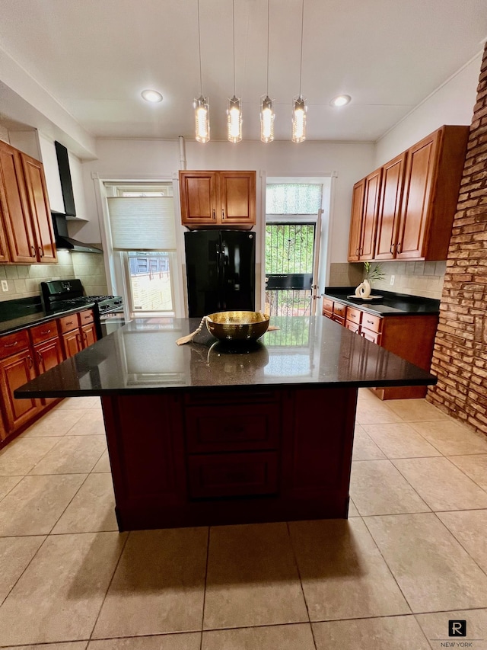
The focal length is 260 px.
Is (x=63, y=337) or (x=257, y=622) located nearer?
(x=257, y=622)

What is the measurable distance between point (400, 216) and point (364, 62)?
135cm

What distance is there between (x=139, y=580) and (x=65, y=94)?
3935 mm

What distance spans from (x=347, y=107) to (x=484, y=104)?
1.26m

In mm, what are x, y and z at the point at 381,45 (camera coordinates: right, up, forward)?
(1082, 2188, 2041)

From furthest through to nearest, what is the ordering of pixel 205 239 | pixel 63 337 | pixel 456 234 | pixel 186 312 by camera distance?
pixel 186 312 → pixel 205 239 → pixel 63 337 → pixel 456 234

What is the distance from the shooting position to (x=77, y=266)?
375cm

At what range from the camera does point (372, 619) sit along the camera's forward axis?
104 centimetres

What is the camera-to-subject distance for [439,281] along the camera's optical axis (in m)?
2.65

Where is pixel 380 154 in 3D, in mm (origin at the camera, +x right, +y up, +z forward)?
(1872, 2336, 3570)

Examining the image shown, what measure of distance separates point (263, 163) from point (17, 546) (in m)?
4.34

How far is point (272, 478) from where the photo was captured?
4.48ft

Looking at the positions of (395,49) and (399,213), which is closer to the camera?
(395,49)

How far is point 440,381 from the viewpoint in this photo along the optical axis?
2.51 metres

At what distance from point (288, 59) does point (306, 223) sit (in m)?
2.05

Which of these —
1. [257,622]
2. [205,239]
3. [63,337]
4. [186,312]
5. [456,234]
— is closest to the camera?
[257,622]

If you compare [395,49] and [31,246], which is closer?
[395,49]

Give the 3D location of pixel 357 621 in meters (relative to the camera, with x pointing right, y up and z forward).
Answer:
(0.45, -1.18, 1.03)

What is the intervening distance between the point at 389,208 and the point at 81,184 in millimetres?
3940

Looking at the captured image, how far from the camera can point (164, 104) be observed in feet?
9.04

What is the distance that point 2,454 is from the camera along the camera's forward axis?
2.01 metres

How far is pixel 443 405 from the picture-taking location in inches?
99.2

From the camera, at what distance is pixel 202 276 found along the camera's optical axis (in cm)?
341
